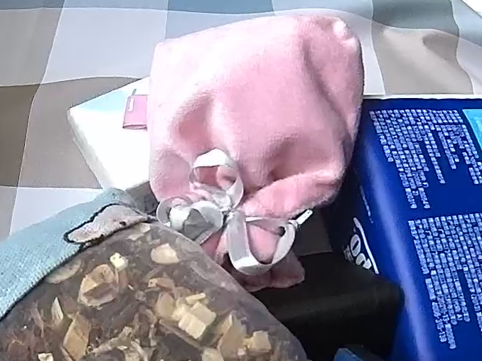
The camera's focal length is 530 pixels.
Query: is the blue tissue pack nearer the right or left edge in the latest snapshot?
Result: Right.
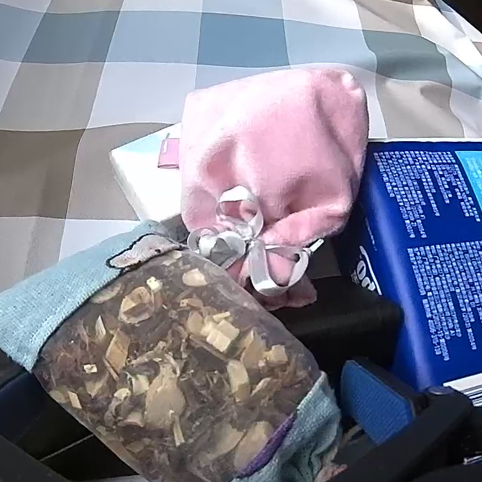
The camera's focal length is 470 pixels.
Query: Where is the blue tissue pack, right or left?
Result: Right.
